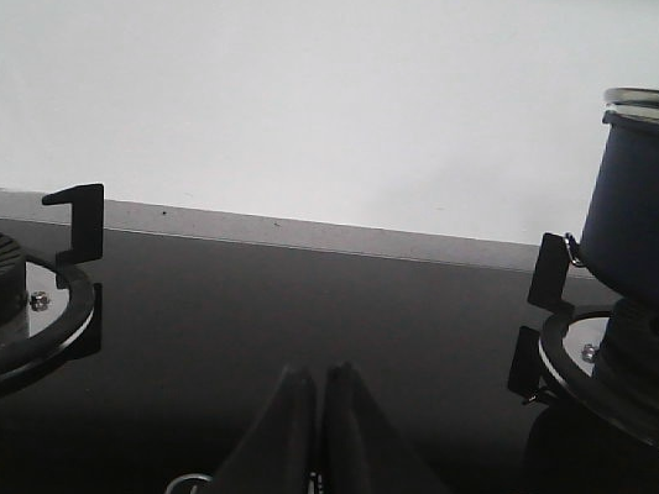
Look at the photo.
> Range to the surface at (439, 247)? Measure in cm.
Around 55.8 cm.
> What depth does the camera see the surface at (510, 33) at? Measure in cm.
It's roughly 53.6 cm from the lens.
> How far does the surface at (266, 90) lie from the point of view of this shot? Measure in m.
0.542 m from the camera.
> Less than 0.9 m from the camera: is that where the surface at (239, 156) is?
Yes.
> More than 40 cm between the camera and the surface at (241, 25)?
Yes.
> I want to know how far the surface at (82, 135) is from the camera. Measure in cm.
54.8 cm, roughly.
